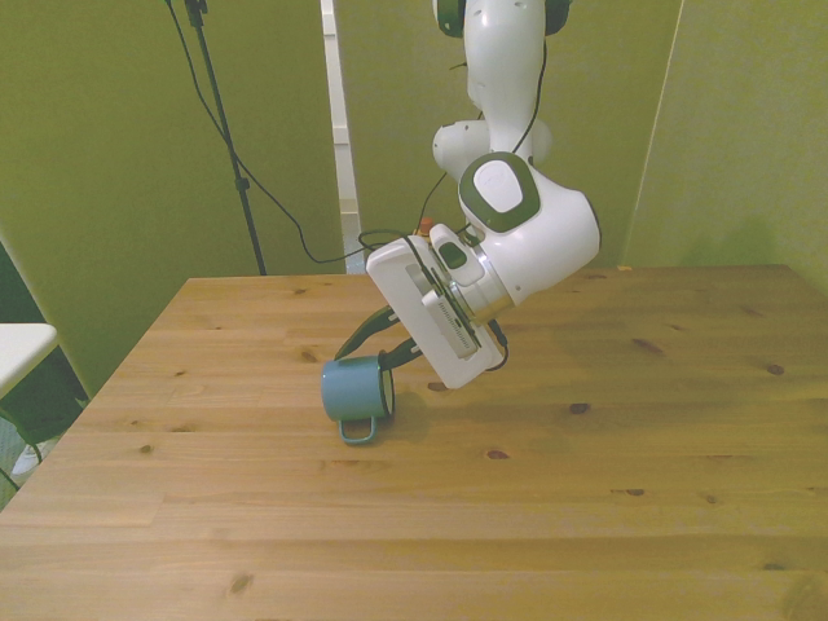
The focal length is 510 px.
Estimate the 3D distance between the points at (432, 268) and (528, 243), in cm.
10.9
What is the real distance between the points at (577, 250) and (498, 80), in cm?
27.4
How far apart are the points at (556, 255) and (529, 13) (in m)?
0.323
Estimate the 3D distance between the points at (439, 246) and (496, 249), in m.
0.066
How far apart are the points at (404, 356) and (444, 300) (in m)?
0.087
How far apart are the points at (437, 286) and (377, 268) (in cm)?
7.3
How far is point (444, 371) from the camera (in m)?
0.628
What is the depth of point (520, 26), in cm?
63.6
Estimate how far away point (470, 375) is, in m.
0.631
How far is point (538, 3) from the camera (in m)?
0.652
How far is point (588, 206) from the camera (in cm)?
55.8
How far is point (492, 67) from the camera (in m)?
0.665
